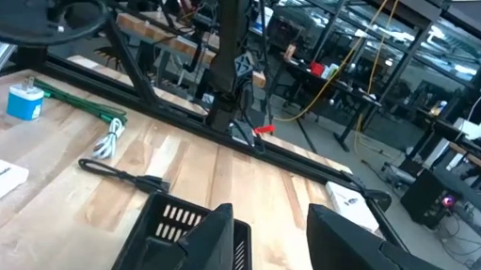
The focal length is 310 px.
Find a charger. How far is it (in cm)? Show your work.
Location: (24, 102)
Edge pixels: (23, 120), (27, 79)
Span in the image = sqrt((27 - 23)^2 + (120 - 79)^2) = 41 px
Physical span ≈ 5.5 cm
Depth = focal length * physical span / span in the image = 310 * 5.5 / 41 = 41.6 cm
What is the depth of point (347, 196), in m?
0.65
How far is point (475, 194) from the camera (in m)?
2.96
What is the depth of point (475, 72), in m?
4.34
